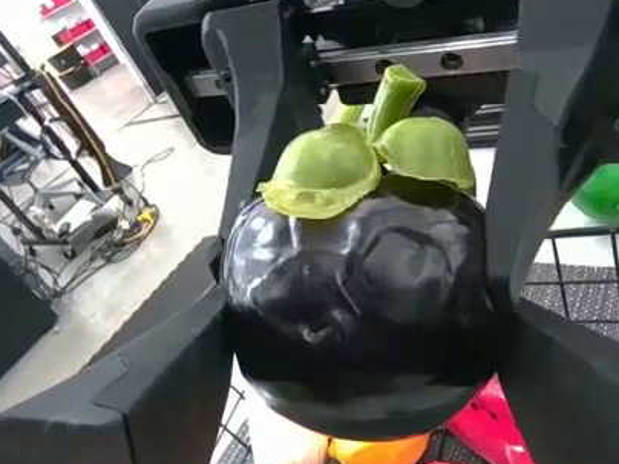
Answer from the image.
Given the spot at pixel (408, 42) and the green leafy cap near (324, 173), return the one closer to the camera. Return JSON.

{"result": "green leafy cap near (324, 173)"}

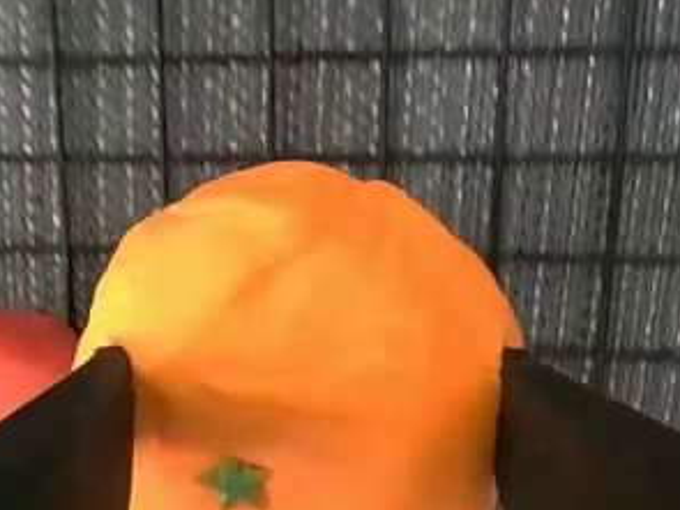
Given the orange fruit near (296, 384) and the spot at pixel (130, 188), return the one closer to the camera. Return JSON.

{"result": "orange fruit near (296, 384)"}

